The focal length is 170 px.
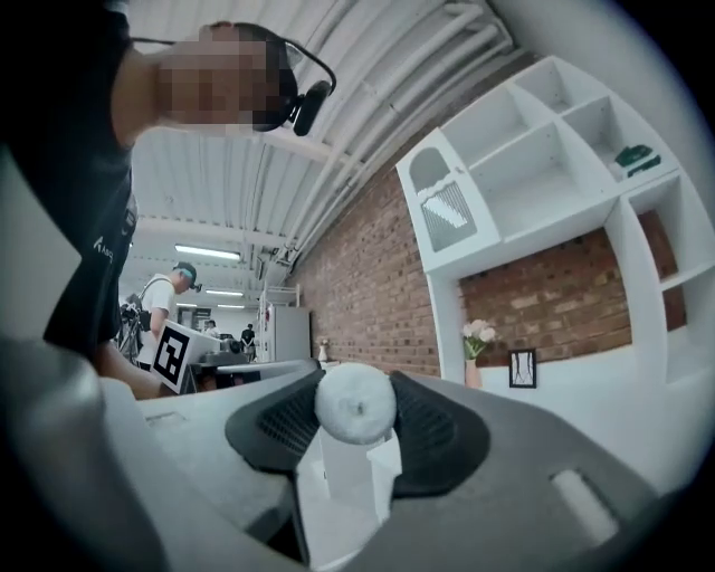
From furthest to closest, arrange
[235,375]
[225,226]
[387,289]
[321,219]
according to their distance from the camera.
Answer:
1. [225,226]
2. [321,219]
3. [387,289]
4. [235,375]

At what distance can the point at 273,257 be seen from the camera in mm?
3460

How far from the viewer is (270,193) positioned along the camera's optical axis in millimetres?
2146

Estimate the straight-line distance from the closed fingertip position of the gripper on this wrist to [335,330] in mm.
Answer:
1972

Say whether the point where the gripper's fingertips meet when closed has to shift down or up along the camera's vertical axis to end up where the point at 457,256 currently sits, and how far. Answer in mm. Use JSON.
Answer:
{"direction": "up", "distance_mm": 159}

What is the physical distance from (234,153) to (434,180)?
87.13 inches

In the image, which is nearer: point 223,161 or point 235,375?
point 235,375

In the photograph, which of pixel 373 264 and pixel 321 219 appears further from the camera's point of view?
pixel 321 219

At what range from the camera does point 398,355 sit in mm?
1175

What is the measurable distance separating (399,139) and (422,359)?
71.96 inches

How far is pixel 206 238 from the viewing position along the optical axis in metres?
2.713

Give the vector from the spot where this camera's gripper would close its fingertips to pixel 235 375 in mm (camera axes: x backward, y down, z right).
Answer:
(-26, 36, -114)

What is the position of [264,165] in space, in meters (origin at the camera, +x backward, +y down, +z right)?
(-1.680, -1.481, -1.164)

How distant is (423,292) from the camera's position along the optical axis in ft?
3.466

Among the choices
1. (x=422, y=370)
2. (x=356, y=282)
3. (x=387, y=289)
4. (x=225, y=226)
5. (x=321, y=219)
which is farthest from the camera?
(x=225, y=226)

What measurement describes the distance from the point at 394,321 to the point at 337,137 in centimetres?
198.7

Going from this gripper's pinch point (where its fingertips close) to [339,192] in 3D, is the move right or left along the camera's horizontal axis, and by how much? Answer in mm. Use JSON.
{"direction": "left", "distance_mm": 221}

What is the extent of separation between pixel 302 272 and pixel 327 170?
2.259 m

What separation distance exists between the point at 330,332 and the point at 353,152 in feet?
6.784

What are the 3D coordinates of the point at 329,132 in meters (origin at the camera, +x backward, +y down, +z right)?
(-1.441, -1.648, -0.315)

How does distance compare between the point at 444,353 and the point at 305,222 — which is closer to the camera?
the point at 444,353

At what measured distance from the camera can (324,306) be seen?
2304mm

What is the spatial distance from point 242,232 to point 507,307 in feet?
12.352

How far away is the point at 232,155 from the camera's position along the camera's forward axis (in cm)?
143.0

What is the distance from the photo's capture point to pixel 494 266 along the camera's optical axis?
2.143 ft

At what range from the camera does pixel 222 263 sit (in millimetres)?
3867

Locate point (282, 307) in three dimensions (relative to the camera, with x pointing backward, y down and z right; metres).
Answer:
(-2.375, 0.333, -1.131)
